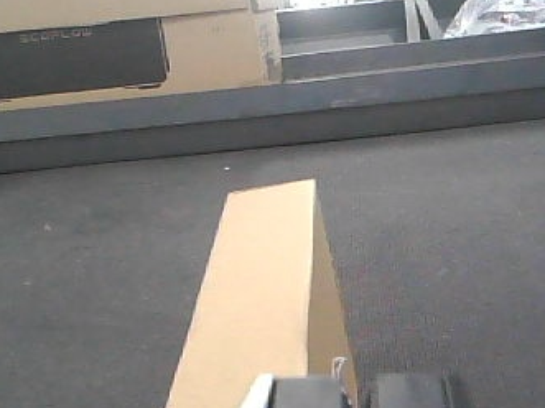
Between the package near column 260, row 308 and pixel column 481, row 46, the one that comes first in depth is the package near column 260, row 308.
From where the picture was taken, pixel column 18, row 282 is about 749 millimetres away.
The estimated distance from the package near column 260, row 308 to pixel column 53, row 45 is 683 millimetres.
